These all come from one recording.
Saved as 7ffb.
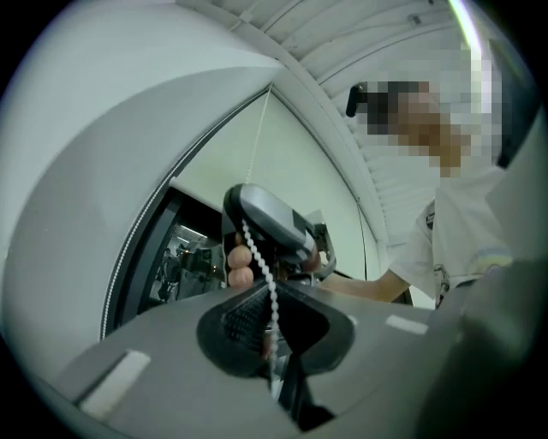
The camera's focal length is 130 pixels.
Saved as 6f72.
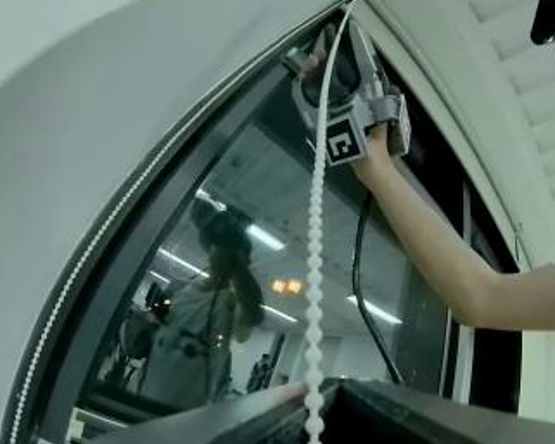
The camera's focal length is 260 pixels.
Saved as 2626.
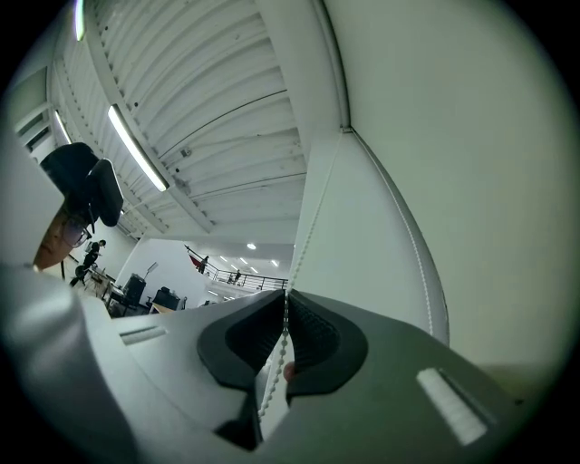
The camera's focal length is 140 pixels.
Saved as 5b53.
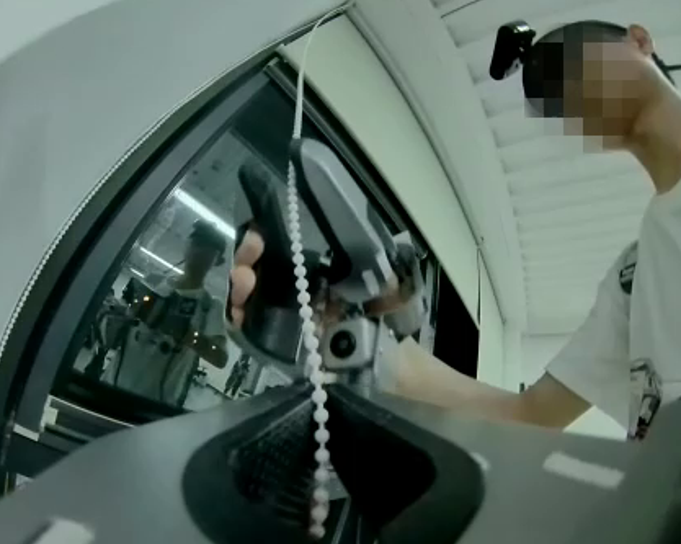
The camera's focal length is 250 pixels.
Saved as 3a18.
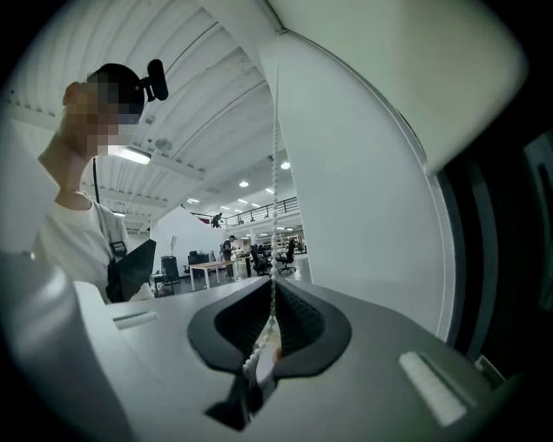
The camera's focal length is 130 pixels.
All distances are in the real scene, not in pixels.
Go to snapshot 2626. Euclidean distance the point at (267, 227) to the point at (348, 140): 145.6 centimetres.
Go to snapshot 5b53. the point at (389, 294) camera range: 17.8 centimetres.
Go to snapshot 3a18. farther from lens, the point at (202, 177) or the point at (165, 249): The point at (165, 249).
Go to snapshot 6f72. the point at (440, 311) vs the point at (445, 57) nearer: The point at (440, 311).
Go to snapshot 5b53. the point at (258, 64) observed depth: 38.7 centimetres.
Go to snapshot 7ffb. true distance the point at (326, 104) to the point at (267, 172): 102.2 centimetres.
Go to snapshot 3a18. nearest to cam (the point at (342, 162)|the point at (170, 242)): The point at (342, 162).
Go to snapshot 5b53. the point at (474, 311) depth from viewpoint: 129.9 centimetres.
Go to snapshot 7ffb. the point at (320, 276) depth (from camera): 14.6 centimetres.
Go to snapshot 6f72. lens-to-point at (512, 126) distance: 95.0 centimetres.
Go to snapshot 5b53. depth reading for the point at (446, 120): 104.7 centimetres.
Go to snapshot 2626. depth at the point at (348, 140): 50.2 centimetres.
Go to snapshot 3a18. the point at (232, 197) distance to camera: 447.5 centimetres.
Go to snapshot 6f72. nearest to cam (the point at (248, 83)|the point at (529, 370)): The point at (248, 83).
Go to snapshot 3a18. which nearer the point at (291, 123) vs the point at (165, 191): The point at (291, 123).
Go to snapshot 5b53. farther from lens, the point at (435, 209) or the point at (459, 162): The point at (459, 162).
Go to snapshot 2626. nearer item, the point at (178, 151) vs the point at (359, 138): The point at (359, 138).
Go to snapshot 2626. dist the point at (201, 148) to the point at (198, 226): 151.3 centimetres.
